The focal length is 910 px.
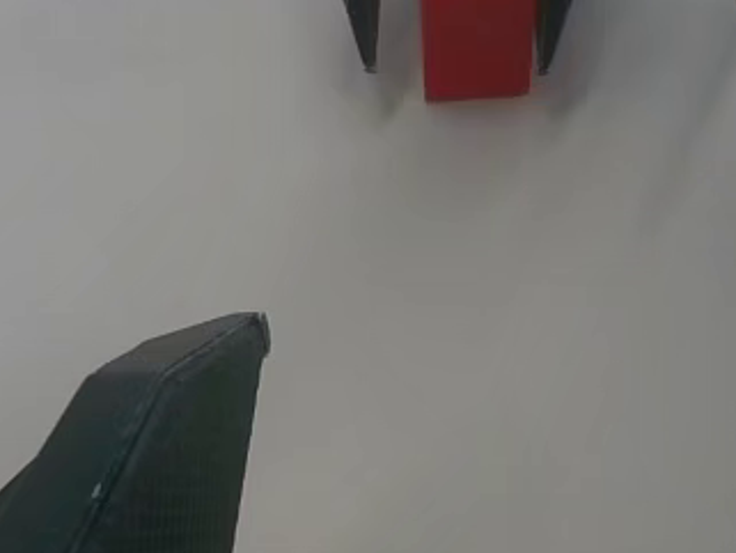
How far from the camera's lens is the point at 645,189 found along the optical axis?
259 millimetres

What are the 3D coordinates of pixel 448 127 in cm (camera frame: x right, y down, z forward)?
(2.5, -4.6, 27.8)

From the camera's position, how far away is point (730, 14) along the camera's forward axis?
30.1 cm

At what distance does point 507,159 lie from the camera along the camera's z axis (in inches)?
10.57

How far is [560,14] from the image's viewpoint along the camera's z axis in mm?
260

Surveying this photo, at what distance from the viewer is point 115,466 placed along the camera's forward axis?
0.219 ft

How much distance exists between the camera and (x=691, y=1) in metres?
0.30

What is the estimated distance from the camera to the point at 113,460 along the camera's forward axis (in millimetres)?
68

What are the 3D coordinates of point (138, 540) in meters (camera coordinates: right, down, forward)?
(-0.016, 0.019, 0.068)

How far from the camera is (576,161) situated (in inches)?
10.45

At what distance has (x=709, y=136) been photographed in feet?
0.89
